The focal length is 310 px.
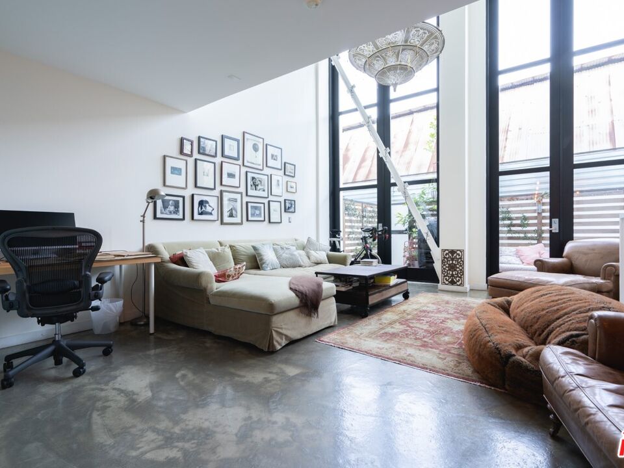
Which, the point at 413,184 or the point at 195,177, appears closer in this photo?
the point at 195,177

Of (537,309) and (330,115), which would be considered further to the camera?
(330,115)

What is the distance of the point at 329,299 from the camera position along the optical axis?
319cm

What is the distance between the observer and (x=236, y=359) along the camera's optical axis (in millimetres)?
2426

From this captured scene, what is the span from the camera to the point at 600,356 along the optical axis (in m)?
1.32

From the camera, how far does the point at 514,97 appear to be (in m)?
4.97

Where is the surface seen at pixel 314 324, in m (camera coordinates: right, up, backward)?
(0.02, -0.85, -2.96)

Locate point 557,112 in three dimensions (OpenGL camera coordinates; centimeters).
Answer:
(366, 181, -459)

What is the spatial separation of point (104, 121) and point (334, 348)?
3.33 m

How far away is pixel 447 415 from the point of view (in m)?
1.63

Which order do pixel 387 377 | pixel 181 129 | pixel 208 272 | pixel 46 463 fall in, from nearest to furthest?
pixel 46 463, pixel 387 377, pixel 208 272, pixel 181 129

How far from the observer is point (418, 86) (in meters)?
5.88

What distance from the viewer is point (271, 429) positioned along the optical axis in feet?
5.07

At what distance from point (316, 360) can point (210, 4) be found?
8.61 feet

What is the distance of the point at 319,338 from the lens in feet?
9.31

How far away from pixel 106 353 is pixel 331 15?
3095 mm

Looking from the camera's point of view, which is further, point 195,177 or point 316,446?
point 195,177

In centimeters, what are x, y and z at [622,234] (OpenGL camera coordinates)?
(277, 0, -273)

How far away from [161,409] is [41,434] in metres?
0.52

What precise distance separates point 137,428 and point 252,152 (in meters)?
4.15

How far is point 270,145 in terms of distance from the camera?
5.41m

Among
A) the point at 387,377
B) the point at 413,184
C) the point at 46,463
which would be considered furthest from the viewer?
the point at 413,184

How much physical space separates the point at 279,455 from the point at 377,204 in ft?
17.6
